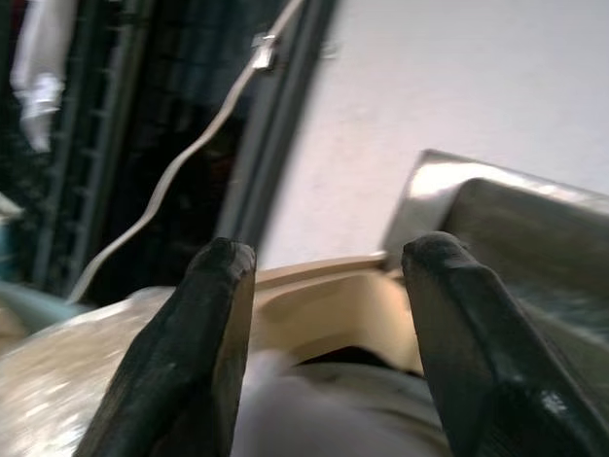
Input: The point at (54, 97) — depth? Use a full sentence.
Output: The depth of the point at (54, 97) is 1.059 metres.
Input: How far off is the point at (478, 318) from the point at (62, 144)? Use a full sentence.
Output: In the real scene, the point at (62, 144) and the point at (478, 318) are separated by 1.349 metres, point to point.
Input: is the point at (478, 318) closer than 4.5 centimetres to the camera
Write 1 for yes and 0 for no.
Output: 0
